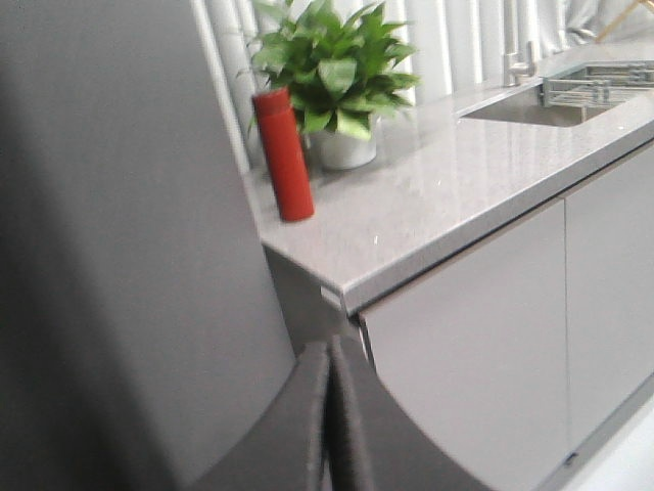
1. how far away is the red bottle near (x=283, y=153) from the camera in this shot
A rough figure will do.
924 mm
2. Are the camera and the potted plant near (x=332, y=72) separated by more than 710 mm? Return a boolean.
true
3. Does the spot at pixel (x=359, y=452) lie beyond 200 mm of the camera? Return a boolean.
false
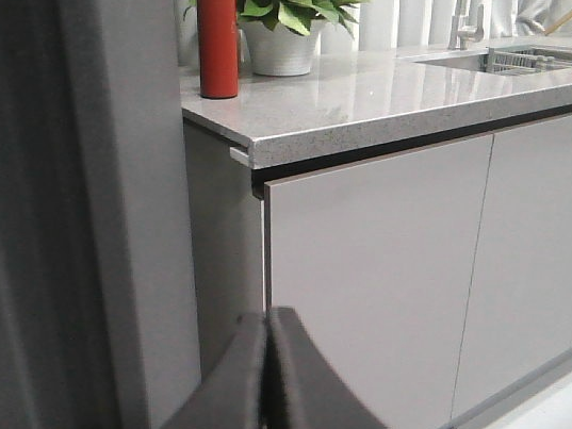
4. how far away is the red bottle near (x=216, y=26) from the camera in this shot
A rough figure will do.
872 mm
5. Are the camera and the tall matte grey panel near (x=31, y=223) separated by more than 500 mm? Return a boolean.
false
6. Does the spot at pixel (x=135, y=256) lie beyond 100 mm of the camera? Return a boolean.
true
